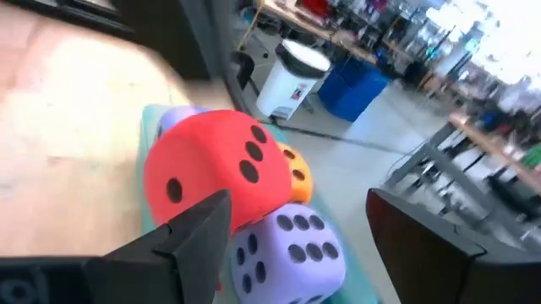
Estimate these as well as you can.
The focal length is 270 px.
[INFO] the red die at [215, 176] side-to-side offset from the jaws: 4.5 centimeters to the left
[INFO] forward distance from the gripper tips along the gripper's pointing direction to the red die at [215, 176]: 5.3 centimeters
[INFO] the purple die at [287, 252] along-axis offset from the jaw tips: 8.3 centimeters
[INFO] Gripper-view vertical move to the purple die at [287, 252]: down
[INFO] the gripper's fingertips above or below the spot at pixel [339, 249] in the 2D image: above
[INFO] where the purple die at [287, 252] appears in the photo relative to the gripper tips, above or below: below
